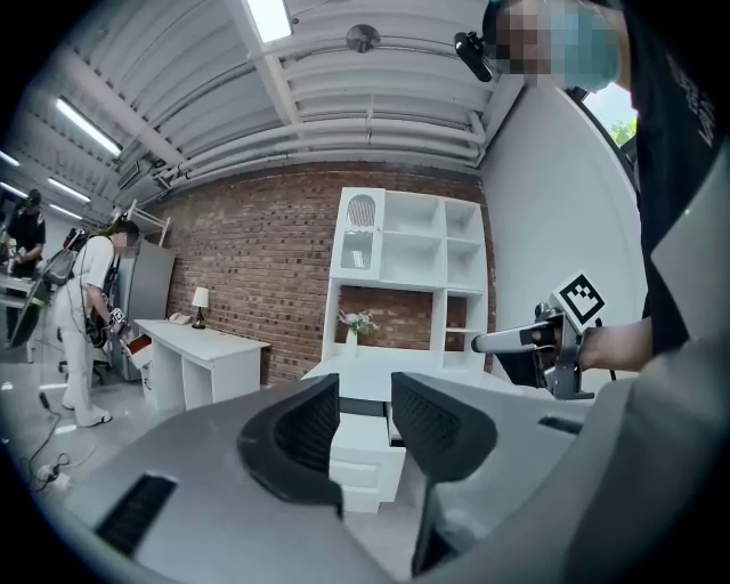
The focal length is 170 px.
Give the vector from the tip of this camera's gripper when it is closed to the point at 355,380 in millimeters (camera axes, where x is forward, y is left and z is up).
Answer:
(642, 58, -365)

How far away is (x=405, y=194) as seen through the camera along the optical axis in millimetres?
1114

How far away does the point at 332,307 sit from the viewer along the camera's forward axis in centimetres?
111.4

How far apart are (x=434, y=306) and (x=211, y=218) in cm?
247.0

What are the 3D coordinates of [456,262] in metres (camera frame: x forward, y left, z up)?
(1.274, -0.723, 0.225)

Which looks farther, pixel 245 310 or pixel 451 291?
pixel 245 310

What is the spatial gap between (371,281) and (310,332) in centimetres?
65.9

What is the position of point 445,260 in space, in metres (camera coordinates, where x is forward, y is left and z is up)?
(1.036, -0.507, 0.195)

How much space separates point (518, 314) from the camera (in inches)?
40.50

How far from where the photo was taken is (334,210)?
1.442m

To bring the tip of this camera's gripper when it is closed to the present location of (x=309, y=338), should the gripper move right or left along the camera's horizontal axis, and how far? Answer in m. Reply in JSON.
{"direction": "left", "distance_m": 0.454}

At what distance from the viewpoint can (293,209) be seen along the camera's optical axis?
1460mm

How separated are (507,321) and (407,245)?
1000 mm

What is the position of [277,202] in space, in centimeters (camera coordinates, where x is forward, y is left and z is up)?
(148.0, 86.8, 87.3)

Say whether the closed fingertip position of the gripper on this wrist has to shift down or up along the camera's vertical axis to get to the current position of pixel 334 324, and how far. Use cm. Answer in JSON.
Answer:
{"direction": "down", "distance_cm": 18.8}

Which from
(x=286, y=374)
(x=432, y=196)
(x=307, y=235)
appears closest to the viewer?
(x=432, y=196)

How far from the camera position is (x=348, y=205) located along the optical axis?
1089 millimetres

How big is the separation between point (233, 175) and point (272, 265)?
147.5 cm

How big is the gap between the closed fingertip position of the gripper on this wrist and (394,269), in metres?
1.194

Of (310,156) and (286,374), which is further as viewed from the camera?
(310,156)

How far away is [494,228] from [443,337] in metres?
1.188

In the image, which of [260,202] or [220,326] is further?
[260,202]

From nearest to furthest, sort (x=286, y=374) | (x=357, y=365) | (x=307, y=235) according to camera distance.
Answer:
(x=357, y=365) < (x=286, y=374) < (x=307, y=235)

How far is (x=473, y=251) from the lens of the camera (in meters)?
1.135

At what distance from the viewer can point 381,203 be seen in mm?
1076

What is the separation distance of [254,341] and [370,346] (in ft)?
3.127

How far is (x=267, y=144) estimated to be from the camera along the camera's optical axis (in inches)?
55.53
